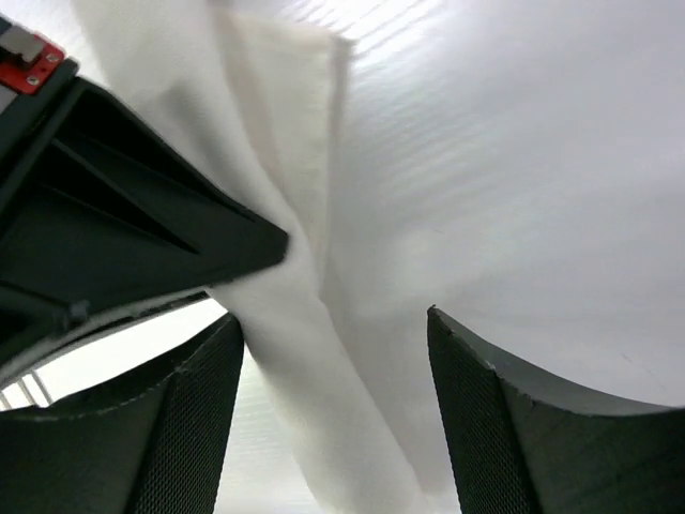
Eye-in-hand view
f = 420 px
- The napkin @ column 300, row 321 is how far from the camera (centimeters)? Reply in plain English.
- Along the camera's viewing axis, the napkin @ column 300, row 321 is 16.6 cm out.
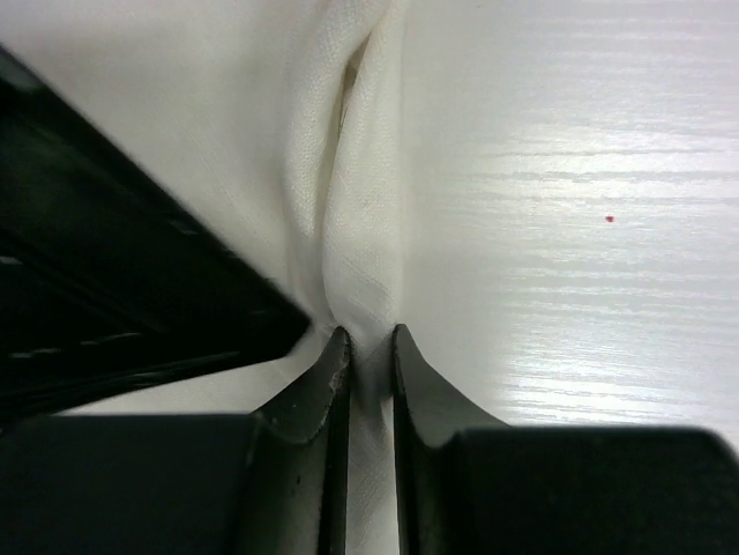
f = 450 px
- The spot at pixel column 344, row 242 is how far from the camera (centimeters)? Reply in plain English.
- Along the camera's viewing axis, the spot at pixel column 344, row 242 is 15.0 cm out.
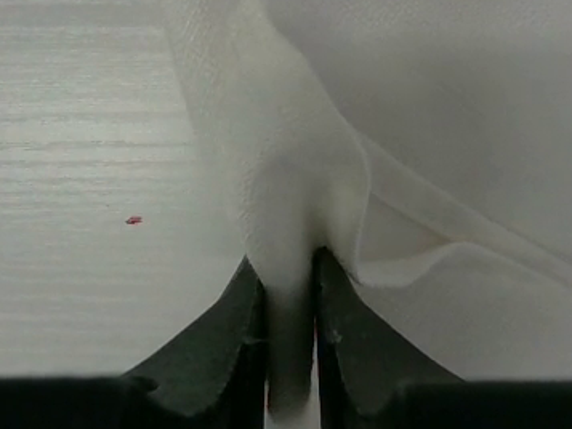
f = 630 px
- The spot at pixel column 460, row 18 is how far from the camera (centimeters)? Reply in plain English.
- Along the camera's viewing axis, the spot at pixel column 460, row 18 is 13.2 cm out.
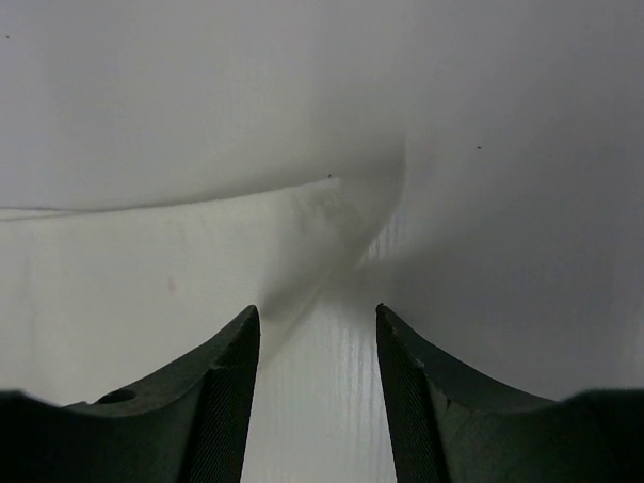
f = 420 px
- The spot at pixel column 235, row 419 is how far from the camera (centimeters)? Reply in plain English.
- Along the camera's viewing axis, the spot at pixel column 235, row 419 is 10.3 cm out.
